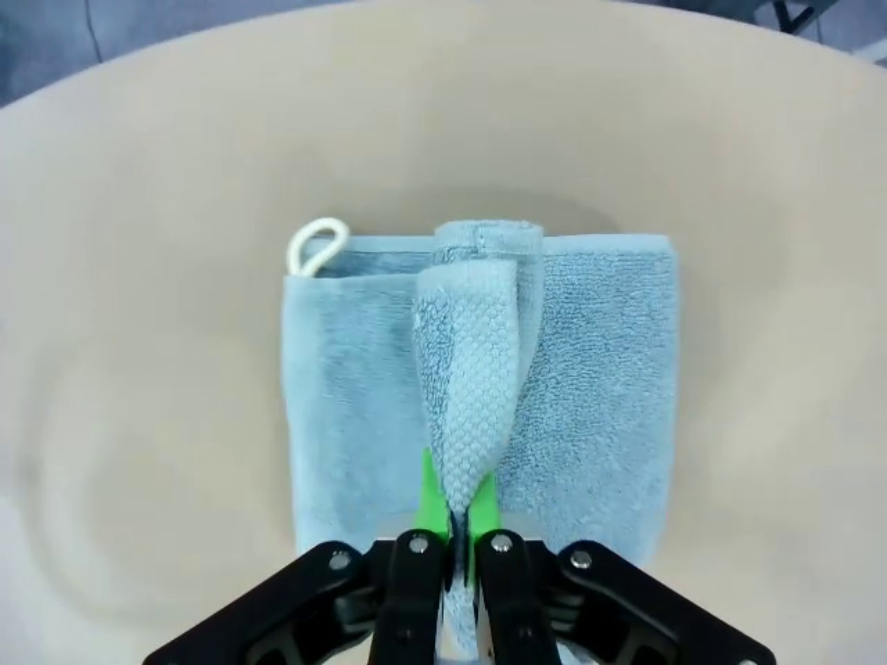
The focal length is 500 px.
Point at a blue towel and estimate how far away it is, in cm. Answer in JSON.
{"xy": [496, 345], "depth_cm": 12.9}
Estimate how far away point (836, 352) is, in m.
0.233
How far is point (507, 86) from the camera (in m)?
0.212
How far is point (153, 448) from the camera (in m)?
0.247
